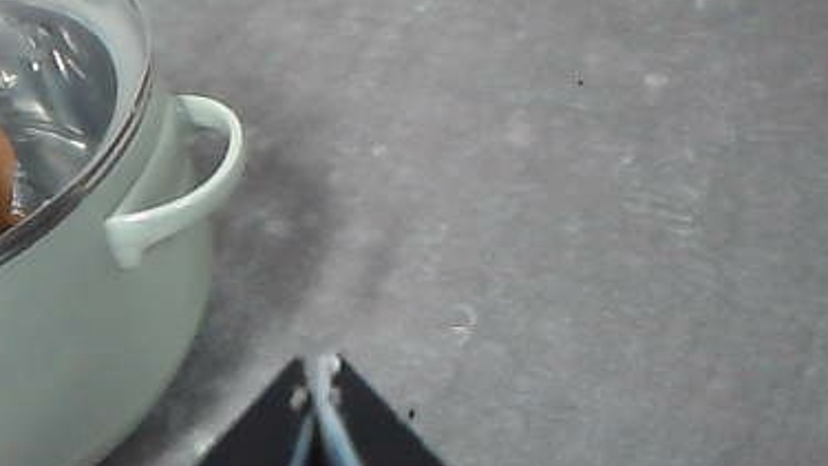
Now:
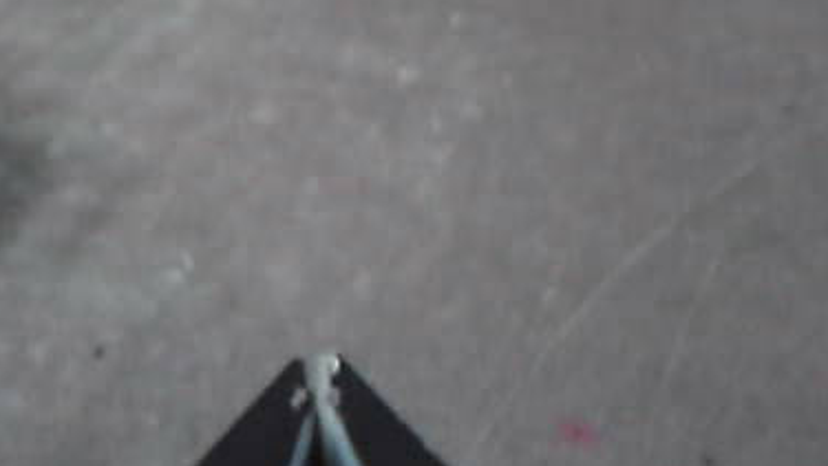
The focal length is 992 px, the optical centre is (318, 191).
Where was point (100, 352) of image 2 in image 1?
[412, 413]
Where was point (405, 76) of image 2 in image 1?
[653, 84]
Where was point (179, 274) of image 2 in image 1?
[466, 330]
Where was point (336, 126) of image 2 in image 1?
[591, 152]
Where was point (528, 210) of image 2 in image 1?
[787, 266]
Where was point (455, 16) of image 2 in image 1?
out of view
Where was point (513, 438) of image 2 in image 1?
out of view
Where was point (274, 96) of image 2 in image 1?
[526, 110]
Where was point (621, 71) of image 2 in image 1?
out of view
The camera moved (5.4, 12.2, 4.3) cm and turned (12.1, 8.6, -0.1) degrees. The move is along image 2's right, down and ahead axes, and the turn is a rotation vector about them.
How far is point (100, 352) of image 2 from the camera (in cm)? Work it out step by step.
Same point in image 1: (412, 413)
Lens distortion: small
With the camera's turn undone = (412, 413) rotated by (-12.1, -8.6, 0.1) degrees = (263, 647)
Parallax in y = 647 - 352 = 295 px
Pixels from centre = 647 - 191 = 456 px
Depth = (focal length * move down - pixels from centre * move ahead) / parallax = (992 * 12.2 - 456 * 4.3) / 295 = (12102.4 - 1960.8) / 295 = 10141.6 / 295 = 34.4 cm
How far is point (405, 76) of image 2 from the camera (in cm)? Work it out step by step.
Same point in image 1: (653, 84)
Lens distortion: small
With the camera's turn undone = (653, 84) rotated by (-12.1, -8.6, 0.1) degrees = (493, 295)
Parallax in y = 295 - 76 = 219 px
Pixels from centre = 295 - 191 = 104 px
Depth = (focal length * move down - pixels from centre * move ahead) / parallax = (992 * 12.2 - 104 * 4.3) / 219 = (12102.4 - 447.2) / 219 = 11655.2 / 219 = 53.2 cm
